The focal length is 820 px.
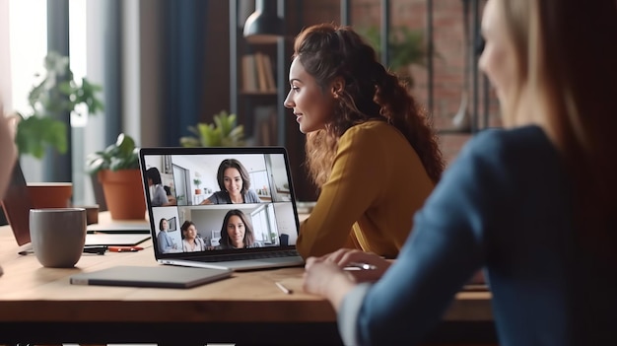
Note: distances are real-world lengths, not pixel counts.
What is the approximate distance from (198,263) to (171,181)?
18cm

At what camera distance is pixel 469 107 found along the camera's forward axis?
5.78 meters

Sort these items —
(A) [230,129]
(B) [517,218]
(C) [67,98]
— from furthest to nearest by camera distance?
(A) [230,129] → (C) [67,98] → (B) [517,218]

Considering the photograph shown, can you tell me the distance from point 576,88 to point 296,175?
5.25 meters

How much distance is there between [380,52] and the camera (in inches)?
210

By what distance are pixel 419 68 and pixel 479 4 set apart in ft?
1.98

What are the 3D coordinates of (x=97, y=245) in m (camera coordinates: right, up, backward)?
(-0.46, -0.16, -1.79)

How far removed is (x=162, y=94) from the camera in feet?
18.4

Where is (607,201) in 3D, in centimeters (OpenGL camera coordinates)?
(32, -3, -87)

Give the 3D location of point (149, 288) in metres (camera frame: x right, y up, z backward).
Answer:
(-0.24, -0.17, -1.21)

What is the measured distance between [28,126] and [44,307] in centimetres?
189

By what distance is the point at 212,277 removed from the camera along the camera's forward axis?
127 centimetres

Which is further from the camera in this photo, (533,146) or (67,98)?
(67,98)

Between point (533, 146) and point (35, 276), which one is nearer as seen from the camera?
point (533, 146)

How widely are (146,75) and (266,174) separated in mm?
3830

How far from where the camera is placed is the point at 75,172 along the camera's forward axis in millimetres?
4234

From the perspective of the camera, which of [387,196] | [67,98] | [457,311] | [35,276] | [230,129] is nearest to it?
[457,311]

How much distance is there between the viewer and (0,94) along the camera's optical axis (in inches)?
43.2

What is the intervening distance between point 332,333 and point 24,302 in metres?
0.43

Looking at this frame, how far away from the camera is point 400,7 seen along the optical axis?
586 centimetres

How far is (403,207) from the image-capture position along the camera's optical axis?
1.63 meters

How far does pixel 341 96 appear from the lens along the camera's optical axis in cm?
179
